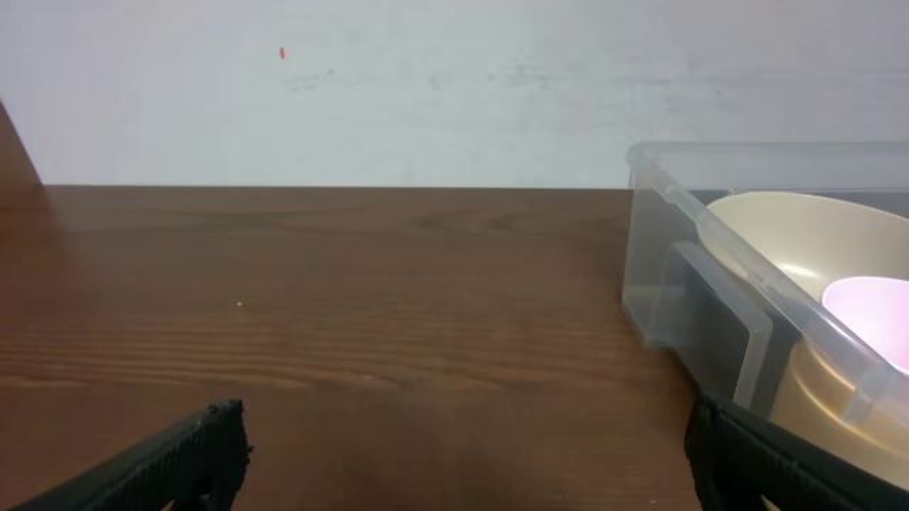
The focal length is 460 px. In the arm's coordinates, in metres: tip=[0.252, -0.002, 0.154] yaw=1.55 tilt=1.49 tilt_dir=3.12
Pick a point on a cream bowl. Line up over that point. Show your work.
Cream bowl: at (810, 233)
Spot straight below the gripper: below the image
Offset right in the image ≈ 0.276 m
Offset up in the image ≈ 0.251 m
Image right, in the arm's axes = (cos(yaw), sin(yaw)) = (cos(1.55), sin(1.55)) = (0.021, 1.000)
Image up, in the arm's axes = (-sin(yaw), cos(yaw)) = (-1.000, 0.021)
Move = offset right · image right + offset up · image up = 0.276 · (0.021, 1.000) + 0.251 · (-1.000, 0.021) = (-0.245, 0.281) m
Target = tip + move = (0.252, -0.002) + (-0.245, 0.281) = (0.007, 0.279) m
Length of the move = √((-0.245)² + 0.281²) = 0.373 m
Lined up already (within 0.02 m)? 0.373 ≥ 0.02, so no
